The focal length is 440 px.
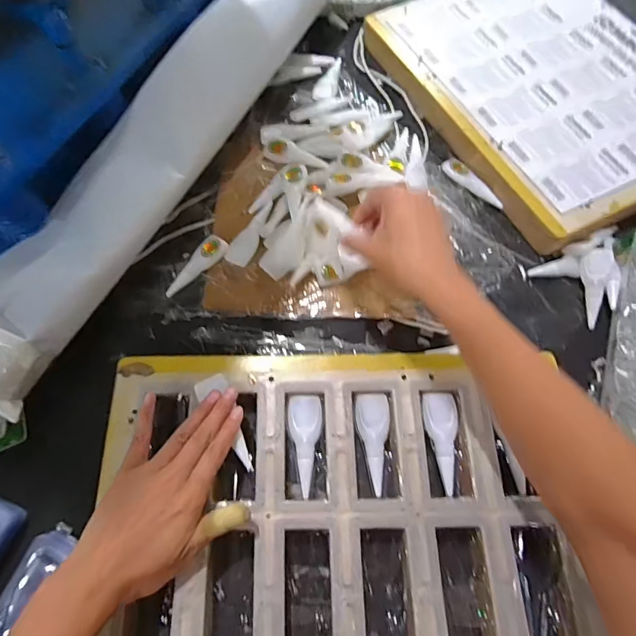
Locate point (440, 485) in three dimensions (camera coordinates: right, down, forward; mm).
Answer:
(105, 145, 393)

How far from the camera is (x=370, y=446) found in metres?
0.403

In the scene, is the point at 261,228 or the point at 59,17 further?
the point at 261,228

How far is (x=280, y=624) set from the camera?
0.344m

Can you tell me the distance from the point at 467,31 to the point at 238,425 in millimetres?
610

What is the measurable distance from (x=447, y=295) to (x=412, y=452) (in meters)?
0.144

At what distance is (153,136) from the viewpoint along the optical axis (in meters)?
0.454

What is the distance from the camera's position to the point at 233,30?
0.497m

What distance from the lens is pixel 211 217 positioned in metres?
0.519

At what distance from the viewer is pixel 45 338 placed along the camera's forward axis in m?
0.392

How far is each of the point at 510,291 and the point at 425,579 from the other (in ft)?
0.996

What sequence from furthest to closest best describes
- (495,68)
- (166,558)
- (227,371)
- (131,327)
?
(495,68), (131,327), (227,371), (166,558)

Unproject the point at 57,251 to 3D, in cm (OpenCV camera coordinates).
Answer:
(-24.4, -6.2, 40.4)

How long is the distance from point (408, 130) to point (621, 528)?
47.8 centimetres

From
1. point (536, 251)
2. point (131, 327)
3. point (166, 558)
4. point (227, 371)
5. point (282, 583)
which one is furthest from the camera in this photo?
point (536, 251)

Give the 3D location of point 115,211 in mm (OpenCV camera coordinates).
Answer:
(-202, -106, 432)

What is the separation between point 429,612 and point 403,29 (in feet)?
2.268

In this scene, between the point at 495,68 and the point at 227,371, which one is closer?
the point at 227,371

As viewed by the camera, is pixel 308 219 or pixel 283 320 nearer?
pixel 308 219

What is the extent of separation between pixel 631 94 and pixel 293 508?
640 mm

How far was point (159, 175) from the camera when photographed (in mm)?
453

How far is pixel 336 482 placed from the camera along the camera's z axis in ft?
1.253

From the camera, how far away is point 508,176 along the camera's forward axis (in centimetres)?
52.2
